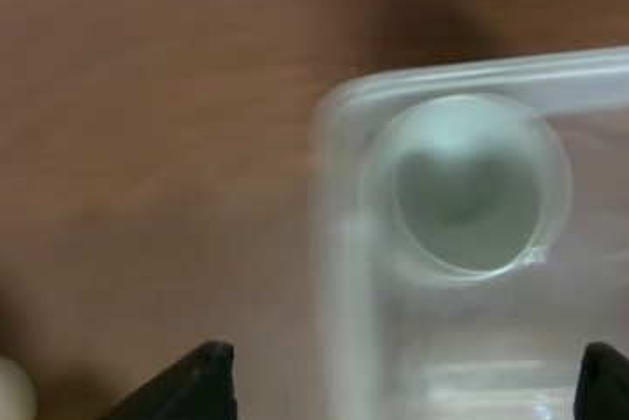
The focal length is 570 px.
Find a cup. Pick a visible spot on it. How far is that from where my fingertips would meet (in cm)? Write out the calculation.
Where the fingertips would meet: pixel (389, 374), depth: about 9.5 cm
Cup: pixel (468, 188), depth: about 32.6 cm
Forward = object depth - fingertip depth = 32.6 - 9.5 = 23.1 cm
Right of the fingertips: about 4.2 cm
Down from the fingertips: about -2.4 cm
Straight-line distance = sqrt(forward^2 + right^2 + down^2) = sqrt(23.1^2 + 4.2^2 + (-2.4)^2) = 23.6 cm
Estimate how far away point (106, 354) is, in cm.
33.5
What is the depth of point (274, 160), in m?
0.331
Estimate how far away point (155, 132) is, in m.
0.334
